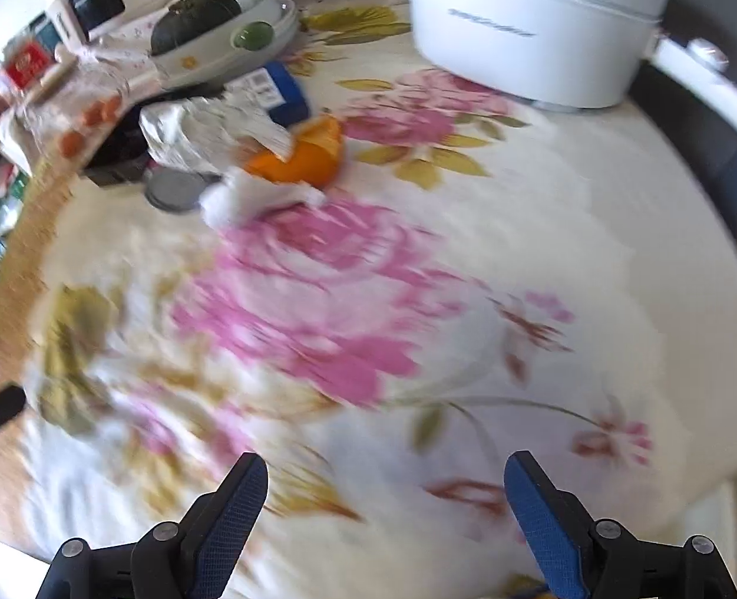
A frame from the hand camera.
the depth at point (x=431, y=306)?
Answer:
7.4 inches
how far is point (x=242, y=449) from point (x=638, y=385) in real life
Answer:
8.5 inches
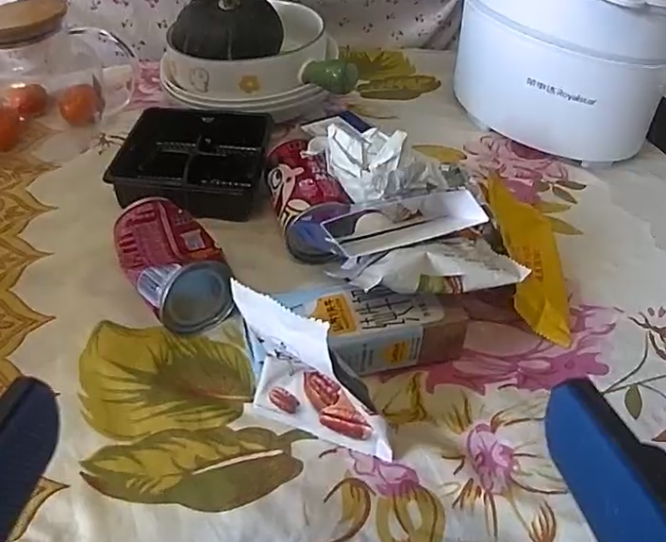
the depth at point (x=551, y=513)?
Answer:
10.4 inches
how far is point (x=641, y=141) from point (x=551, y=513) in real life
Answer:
15.9 inches
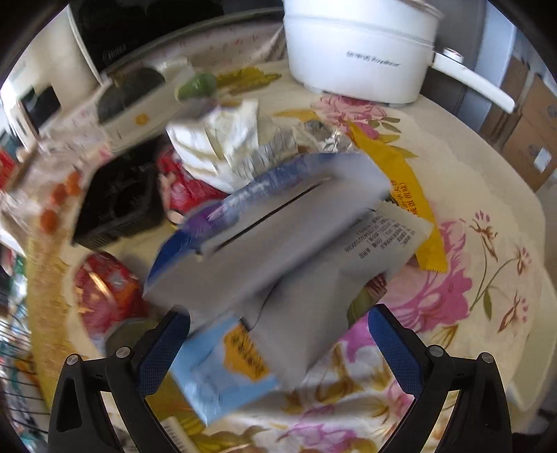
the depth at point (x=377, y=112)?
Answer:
8.7 inches
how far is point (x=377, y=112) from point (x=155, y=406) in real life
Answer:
15.2 inches
